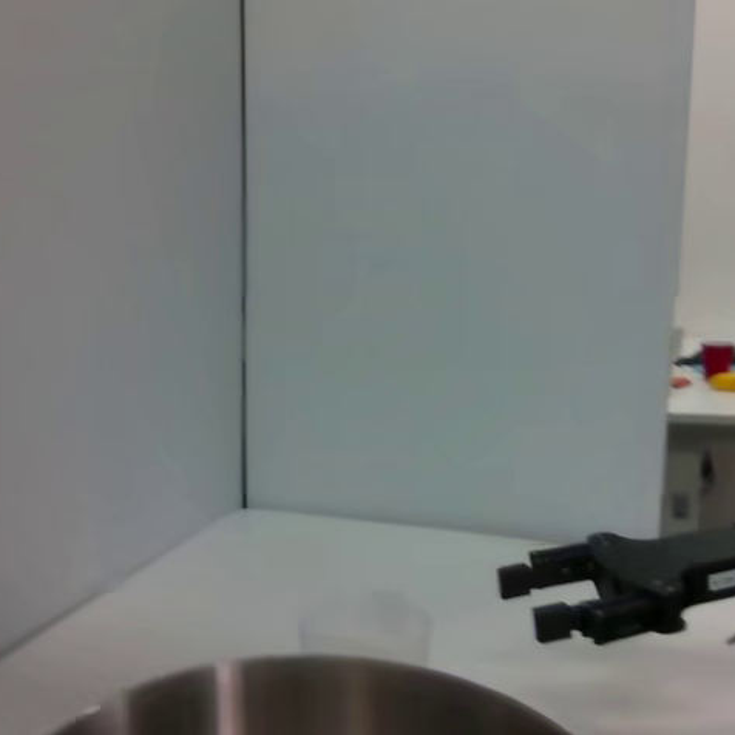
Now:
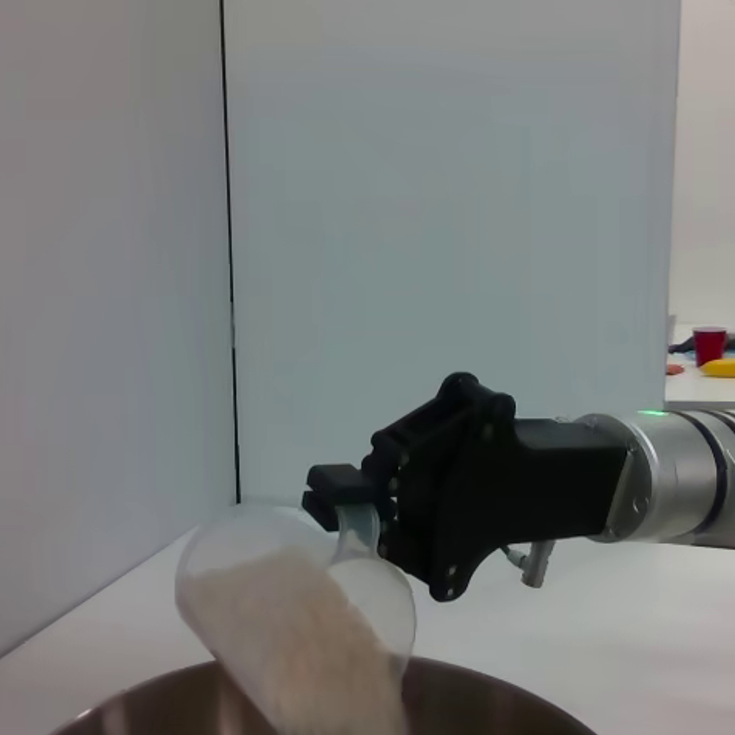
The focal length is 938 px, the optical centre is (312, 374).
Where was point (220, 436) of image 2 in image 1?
[227, 439]
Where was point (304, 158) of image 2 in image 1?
[319, 167]
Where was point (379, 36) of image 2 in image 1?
[395, 49]
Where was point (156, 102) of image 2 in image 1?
[174, 110]
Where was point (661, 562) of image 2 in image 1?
hidden
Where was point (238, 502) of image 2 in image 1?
[245, 506]
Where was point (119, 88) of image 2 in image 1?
[138, 96]
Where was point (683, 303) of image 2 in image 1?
[689, 315]
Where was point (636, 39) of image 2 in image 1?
[650, 60]
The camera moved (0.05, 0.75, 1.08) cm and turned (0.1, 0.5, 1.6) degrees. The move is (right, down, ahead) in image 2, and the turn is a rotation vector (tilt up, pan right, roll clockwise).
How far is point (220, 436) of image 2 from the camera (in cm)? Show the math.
In image 1: (227, 439)
Lens distortion: small
Corrected for the turn = (227, 439) rotated by (-0.1, -0.5, -1.6) degrees = (221, 443)
Parallax in y = 443 − 436 = 7 px, too small to triangulate
Estimated depth ≈ 91.7 cm
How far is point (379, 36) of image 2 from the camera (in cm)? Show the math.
In image 1: (395, 49)
Lens distortion: small
Corrected for the turn = (395, 49) rotated by (-0.1, -0.5, -1.6) degrees = (378, 49)
Parallax in y = 49 − 36 = 13 px
Pixels from centre = 49 − 374 = -325 px
Depth = (focal length × move down − pixels from centre × move ahead) / parallax = (938 × 0.75 − (-325) × 1.08) / 13 = (703.5 − (-351)) / 13 = 1054.5 / 13 = 81.1 cm
